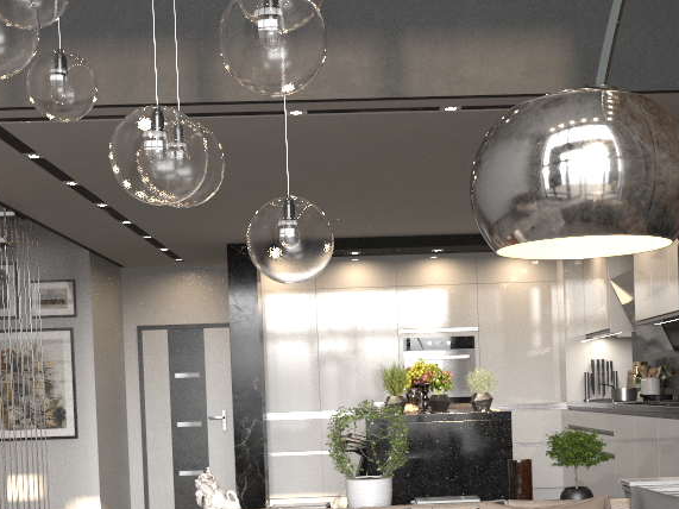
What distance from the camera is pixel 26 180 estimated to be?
6528mm

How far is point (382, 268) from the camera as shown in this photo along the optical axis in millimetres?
9600

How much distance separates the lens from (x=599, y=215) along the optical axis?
1362 millimetres

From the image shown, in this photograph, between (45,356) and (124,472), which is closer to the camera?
(45,356)

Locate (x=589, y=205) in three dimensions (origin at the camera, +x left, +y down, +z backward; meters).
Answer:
(-0.32, -0.06, -1.36)

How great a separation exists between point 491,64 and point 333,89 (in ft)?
2.42

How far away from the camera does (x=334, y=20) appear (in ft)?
16.4

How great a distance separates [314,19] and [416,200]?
5.21 m

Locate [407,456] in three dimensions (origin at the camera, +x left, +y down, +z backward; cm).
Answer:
(-41, 123, -627)

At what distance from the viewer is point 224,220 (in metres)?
8.14

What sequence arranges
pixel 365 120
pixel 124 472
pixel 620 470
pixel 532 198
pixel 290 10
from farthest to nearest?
pixel 124 472
pixel 620 470
pixel 365 120
pixel 290 10
pixel 532 198

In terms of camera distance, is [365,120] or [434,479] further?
[434,479]

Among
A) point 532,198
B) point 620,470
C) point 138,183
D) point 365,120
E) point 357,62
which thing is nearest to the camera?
point 532,198

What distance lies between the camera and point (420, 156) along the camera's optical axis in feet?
20.2

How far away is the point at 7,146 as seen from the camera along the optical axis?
5.70 metres

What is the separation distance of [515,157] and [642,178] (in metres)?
0.17

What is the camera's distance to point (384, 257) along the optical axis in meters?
9.62

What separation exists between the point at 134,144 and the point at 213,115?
2.70 meters

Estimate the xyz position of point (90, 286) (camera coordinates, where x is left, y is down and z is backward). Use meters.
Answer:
(2.21, 0.30, -9.52)

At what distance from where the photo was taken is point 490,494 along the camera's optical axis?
623cm

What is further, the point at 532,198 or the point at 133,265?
the point at 133,265

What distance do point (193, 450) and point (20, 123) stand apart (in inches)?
229

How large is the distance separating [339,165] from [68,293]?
160 inches
